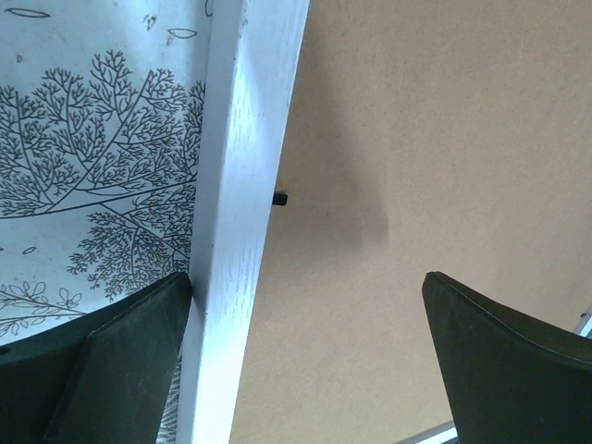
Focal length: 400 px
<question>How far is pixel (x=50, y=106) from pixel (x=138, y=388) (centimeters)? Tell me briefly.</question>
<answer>Roughly 8.0 cm.</answer>
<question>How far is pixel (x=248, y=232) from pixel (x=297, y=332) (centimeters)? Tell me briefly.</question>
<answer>Roughly 6.6 cm.</answer>
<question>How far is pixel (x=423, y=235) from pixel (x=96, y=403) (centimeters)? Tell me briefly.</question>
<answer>Roughly 13.9 cm.</answer>
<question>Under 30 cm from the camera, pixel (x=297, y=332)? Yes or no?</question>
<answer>Yes</answer>
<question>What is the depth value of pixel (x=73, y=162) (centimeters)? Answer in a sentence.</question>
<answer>It's roughly 12.2 cm from the lens.</answer>
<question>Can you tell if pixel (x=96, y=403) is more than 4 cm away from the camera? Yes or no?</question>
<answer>Yes</answer>
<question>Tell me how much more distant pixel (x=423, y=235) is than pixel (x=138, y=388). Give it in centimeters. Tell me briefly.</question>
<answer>7.3 cm more distance.</answer>
